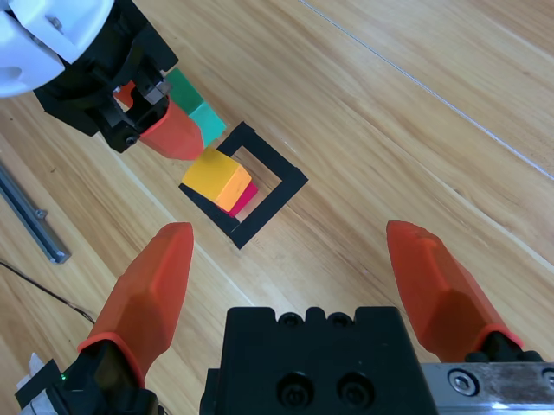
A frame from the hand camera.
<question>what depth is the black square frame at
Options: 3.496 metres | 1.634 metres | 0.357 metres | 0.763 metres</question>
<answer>0.357 metres</answer>
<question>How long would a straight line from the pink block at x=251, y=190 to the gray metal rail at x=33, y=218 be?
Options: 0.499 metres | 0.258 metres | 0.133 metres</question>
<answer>0.258 metres</answer>
